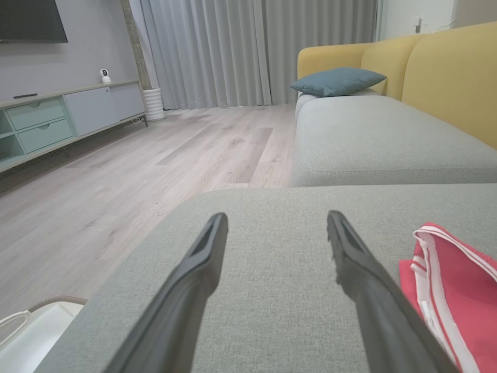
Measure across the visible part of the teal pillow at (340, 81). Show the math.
Real size ≈ 63.0 cm
Endpoints: (292, 88), (384, 76)
Size in pixels = √((384 − 292)² + (88 − 76)²) = 93 px
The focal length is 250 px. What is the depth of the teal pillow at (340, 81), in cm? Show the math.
Depth = focal length × real size ÷ size in pixels = 250 × 63.0 ÷ 93 = 169.4 cm
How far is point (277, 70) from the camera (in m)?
3.480
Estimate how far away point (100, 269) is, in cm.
86.8
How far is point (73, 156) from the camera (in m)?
2.077
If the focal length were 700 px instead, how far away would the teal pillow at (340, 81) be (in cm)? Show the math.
Depth = focal length × real size ÷ size in pixels = 700 × 63.0 ÷ 93 = 474.2 cm
